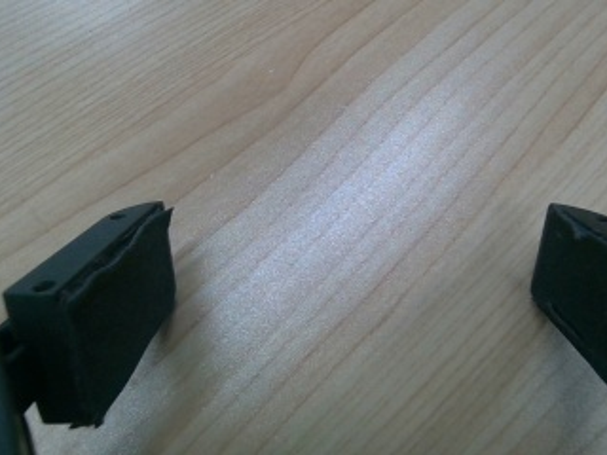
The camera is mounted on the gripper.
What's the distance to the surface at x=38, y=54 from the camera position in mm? Roughly 132 mm.
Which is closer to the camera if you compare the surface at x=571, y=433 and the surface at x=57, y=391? The surface at x=57, y=391.
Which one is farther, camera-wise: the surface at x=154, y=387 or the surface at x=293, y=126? The surface at x=293, y=126.
